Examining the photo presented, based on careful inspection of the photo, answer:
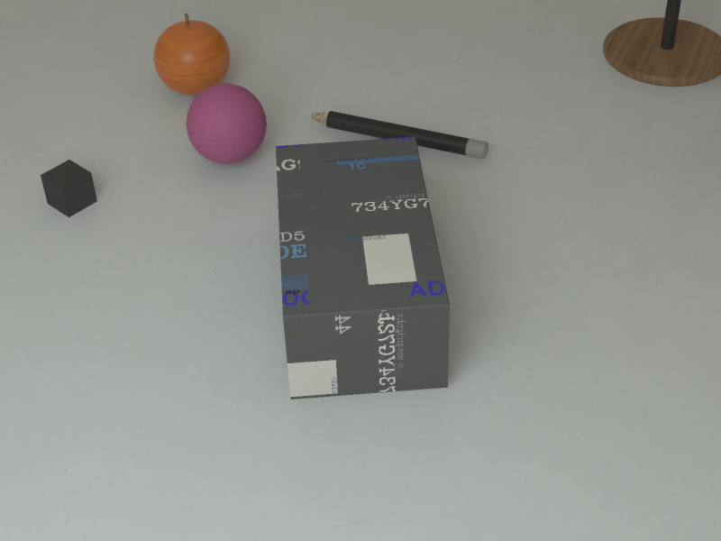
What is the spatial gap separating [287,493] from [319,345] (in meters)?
0.08

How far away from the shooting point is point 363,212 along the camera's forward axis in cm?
71.5

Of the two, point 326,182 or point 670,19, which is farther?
point 670,19

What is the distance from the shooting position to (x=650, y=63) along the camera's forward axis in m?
0.95

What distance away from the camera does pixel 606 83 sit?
0.94 m

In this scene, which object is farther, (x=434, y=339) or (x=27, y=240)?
(x=27, y=240)

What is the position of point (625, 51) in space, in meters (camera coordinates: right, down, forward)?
(0.215, -0.177, 0.963)

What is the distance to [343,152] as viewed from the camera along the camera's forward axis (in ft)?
2.51

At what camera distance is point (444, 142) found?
867 mm

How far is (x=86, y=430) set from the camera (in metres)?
0.68

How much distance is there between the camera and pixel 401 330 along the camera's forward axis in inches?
25.96

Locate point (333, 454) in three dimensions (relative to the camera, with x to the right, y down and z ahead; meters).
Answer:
(-0.015, 0.102, 0.656)

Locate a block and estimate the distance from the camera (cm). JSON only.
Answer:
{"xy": [68, 187], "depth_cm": 81.6}

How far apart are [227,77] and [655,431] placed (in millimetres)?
476

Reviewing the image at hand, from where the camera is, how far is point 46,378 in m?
0.71

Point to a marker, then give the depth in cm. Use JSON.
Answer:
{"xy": [401, 131], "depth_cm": 87.8}

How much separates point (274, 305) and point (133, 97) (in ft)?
0.92

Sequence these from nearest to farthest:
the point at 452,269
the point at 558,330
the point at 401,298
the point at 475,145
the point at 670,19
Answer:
the point at 401,298
the point at 558,330
the point at 452,269
the point at 475,145
the point at 670,19
